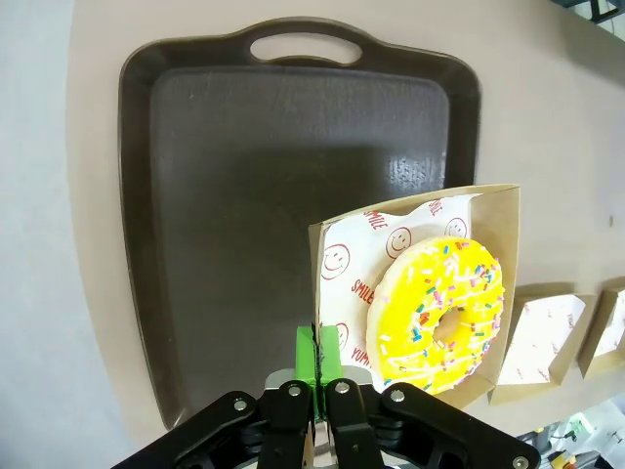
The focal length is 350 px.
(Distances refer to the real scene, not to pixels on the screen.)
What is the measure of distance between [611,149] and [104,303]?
0.589 metres

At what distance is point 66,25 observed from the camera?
0.811 ft

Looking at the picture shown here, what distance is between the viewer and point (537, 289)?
0.346 meters

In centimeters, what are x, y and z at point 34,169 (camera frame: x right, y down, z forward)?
(-29.9, -7.5, 29.3)

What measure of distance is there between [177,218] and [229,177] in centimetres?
5.8

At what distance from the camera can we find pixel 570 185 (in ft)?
1.023

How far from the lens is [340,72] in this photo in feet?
0.858

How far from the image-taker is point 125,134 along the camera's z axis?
9.49 inches

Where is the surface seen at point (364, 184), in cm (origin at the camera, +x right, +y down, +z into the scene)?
(4.4, -4.6, 28.9)

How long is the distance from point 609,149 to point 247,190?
0.414 m

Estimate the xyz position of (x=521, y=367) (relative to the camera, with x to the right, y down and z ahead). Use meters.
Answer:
(0.273, 0.167, 0.382)

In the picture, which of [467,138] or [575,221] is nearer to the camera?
[467,138]

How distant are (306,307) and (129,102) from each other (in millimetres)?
233

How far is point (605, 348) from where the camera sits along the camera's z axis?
402 millimetres

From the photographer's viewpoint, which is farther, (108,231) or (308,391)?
(108,231)

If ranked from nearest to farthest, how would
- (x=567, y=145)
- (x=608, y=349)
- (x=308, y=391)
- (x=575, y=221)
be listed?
1. (x=308, y=391)
2. (x=567, y=145)
3. (x=575, y=221)
4. (x=608, y=349)

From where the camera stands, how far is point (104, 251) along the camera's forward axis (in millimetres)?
288

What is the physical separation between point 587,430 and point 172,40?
1.107 meters

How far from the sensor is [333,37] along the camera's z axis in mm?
250

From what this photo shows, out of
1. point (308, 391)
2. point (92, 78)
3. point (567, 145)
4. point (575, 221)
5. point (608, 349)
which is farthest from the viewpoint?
point (608, 349)

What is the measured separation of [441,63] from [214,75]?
0.602ft

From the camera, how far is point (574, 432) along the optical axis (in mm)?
650

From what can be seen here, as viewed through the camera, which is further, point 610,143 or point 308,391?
point 610,143
